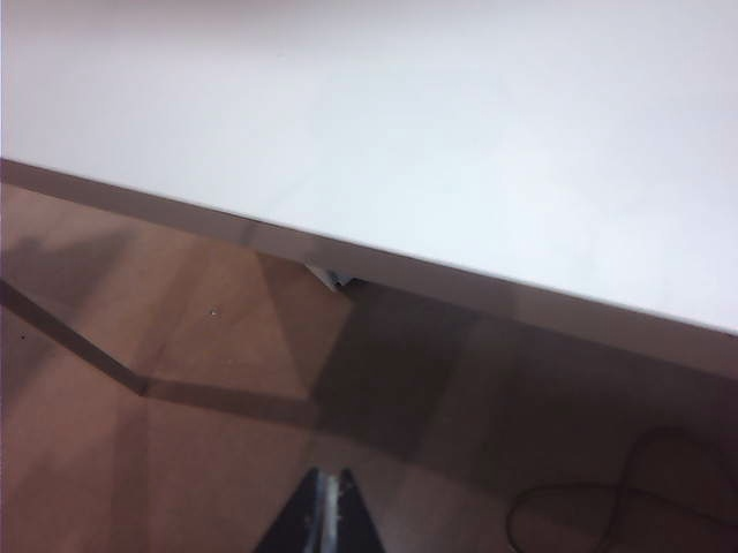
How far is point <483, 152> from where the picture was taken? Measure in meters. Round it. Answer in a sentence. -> Point <483, 152> has a depth from the camera of 0.20 meters.
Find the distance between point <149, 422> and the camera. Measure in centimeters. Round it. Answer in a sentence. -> Point <149, 422> sits 103 centimeters from the camera.
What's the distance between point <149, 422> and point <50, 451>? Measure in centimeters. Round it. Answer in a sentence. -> The vector from point <149, 422> to point <50, 451> has a length of 21 centimeters.
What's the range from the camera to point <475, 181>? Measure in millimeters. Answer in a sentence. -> Seen from the camera, point <475, 181> lies at a depth of 189 millimeters.
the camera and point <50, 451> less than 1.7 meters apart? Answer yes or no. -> Yes.
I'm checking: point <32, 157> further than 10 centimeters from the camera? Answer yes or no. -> Yes.
